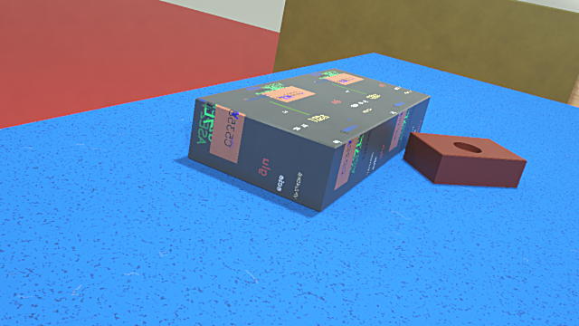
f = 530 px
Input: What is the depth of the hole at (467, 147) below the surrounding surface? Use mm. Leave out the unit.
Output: 4
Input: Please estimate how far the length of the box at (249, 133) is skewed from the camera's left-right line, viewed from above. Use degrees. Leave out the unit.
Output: 61
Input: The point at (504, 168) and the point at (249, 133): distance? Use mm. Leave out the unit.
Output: 174
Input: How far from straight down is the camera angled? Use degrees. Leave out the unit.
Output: 69
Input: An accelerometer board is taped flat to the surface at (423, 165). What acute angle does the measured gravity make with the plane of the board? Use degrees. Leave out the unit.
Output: 0
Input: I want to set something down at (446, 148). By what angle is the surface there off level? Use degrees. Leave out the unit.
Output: 0
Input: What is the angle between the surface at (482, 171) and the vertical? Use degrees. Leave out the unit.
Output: 0
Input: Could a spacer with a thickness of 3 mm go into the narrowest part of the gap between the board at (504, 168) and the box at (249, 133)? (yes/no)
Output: yes
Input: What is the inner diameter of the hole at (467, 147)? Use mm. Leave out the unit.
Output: 18
